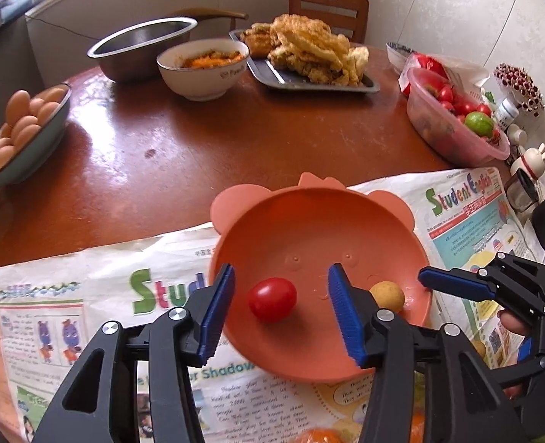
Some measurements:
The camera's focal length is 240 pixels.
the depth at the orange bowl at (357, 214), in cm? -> 17.8 centimetres
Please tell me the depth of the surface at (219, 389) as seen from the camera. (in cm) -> 11.9 centimetres
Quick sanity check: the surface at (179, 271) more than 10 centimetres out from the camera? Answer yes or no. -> yes
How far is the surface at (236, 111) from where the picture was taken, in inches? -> 10.0 inches
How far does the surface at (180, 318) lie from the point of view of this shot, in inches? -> 3.0 inches
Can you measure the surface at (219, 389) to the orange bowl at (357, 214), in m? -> 0.162 metres
